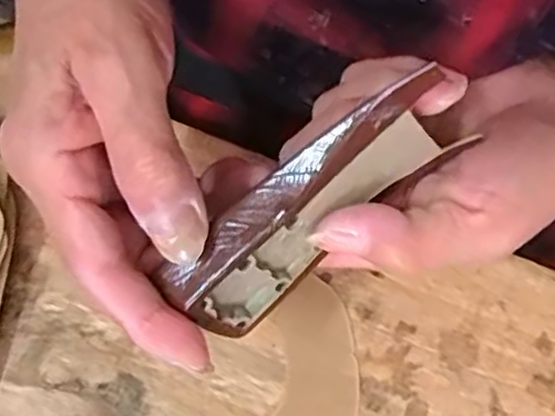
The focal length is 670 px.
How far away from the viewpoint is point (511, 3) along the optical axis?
216mm

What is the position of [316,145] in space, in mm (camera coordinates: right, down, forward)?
(12, -19, 206)

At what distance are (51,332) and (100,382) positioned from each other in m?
0.03

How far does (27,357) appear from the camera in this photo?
0.28 metres

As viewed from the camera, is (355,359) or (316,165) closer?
(316,165)

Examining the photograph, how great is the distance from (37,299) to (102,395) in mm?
52

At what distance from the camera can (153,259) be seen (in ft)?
0.72

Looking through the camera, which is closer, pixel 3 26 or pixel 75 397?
pixel 75 397

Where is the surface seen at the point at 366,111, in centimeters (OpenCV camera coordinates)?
(2.6, -2.9, 19.9)

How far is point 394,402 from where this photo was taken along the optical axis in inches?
11.01

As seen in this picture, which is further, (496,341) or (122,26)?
(496,341)

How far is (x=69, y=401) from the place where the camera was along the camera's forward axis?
10.94 inches

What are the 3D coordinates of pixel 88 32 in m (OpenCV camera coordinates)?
(-0.054, -0.050, 0.192)

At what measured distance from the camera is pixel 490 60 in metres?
0.23

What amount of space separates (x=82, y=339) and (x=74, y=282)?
0.03 m

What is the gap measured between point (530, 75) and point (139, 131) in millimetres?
136

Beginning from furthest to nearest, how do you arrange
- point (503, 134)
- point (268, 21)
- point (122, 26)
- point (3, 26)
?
1. point (3, 26)
2. point (268, 21)
3. point (503, 134)
4. point (122, 26)

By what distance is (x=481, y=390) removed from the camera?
28.1cm

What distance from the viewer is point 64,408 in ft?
0.91

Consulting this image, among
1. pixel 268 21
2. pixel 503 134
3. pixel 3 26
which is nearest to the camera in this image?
pixel 503 134

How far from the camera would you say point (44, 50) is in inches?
7.76

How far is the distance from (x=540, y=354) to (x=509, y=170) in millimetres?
113

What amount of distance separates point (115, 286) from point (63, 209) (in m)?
0.03
